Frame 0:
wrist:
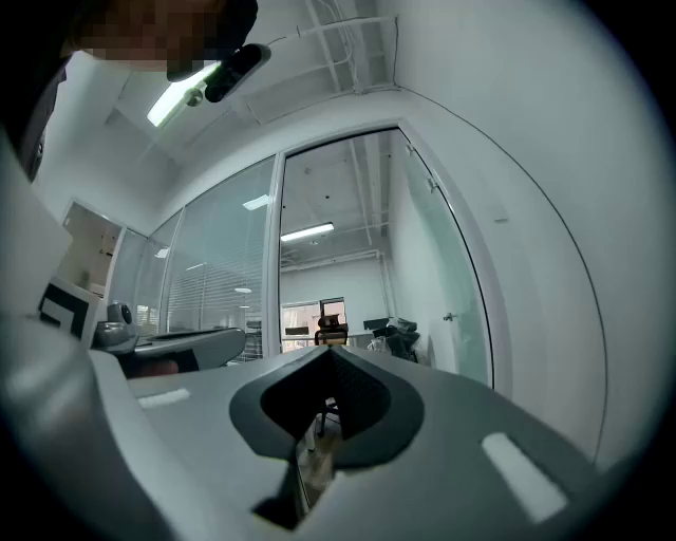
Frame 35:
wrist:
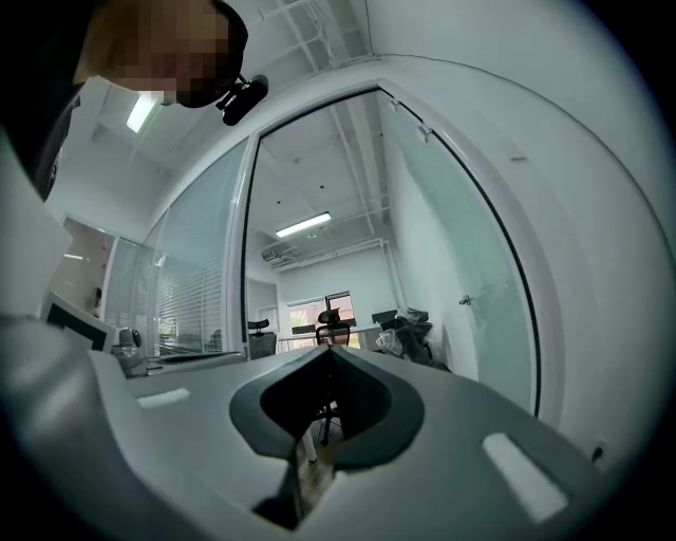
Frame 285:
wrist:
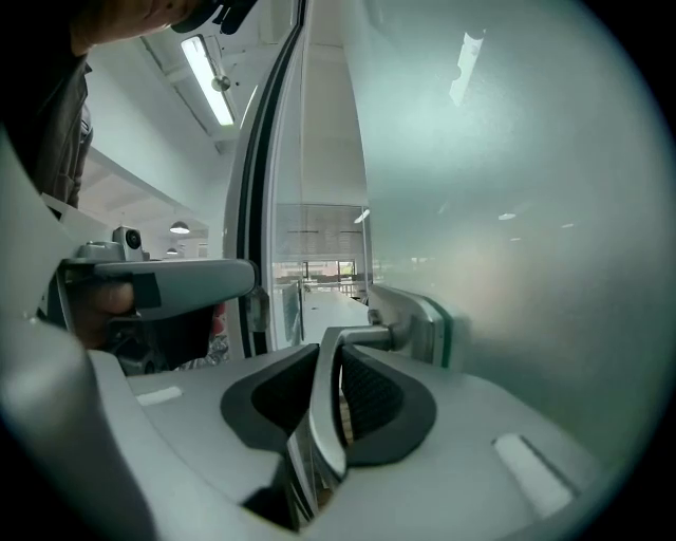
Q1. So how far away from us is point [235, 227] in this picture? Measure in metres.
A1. around 0.22 meters

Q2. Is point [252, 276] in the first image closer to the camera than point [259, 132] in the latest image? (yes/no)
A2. no

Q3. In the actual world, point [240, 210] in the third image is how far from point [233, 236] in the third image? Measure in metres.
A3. around 0.04 meters

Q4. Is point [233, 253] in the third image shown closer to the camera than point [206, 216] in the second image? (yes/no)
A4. yes

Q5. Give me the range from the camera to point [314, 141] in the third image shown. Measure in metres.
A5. around 2.63 meters

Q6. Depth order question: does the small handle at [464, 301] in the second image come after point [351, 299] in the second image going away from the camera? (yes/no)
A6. no

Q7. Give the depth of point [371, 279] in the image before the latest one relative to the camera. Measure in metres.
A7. around 4.31 meters

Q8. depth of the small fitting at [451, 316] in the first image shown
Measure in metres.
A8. around 1.14 meters

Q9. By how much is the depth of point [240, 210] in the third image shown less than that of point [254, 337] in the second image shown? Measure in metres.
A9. 1.83 meters

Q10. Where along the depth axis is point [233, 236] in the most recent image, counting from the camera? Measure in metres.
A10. around 0.22 meters

